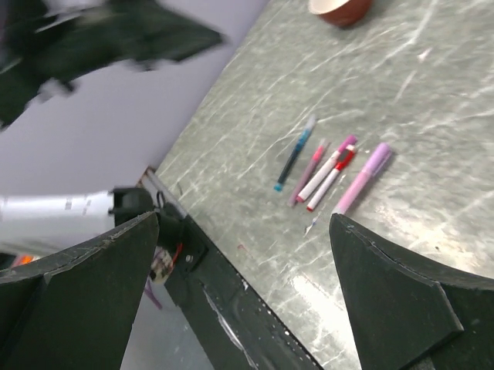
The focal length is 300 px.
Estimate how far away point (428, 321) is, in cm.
6.6
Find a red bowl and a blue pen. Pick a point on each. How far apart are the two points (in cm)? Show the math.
Red bowl: pixel (342, 13), depth ~ 50.8 cm
Blue pen: pixel (312, 119), depth ~ 51.3 cm
Difference in the image plane ~ 18.7 cm
Depth difference = 51.3 - 50.8 = 0.5 cm
Distance = sqrt(difference in the image plane**2 + depth difference**2) = sqrt(18.7**2 + 0.5**2) = 18.7 cm
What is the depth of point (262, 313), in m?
0.417
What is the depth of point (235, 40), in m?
0.820
